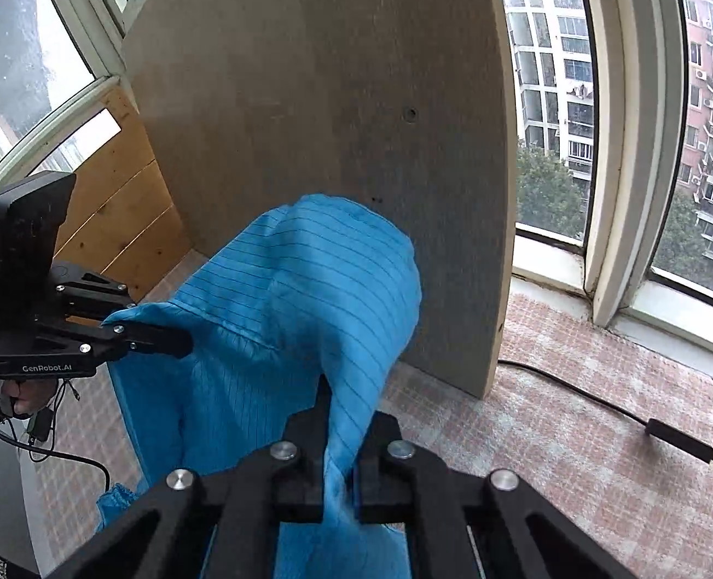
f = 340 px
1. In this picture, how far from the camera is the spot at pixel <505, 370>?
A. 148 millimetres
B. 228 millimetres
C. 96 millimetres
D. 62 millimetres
B
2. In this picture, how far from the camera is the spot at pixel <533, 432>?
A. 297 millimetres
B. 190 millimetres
B
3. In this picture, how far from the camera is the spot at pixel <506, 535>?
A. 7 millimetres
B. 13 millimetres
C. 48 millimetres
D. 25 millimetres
C
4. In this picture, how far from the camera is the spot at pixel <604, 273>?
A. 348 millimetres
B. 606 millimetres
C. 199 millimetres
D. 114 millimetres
C
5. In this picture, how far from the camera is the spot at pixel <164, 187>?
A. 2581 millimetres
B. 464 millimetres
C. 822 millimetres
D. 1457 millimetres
B
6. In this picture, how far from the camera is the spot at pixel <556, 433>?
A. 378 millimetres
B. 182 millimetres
B
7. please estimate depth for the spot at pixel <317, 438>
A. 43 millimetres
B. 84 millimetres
B
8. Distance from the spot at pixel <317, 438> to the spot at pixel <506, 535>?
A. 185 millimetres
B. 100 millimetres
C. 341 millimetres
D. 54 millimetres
D
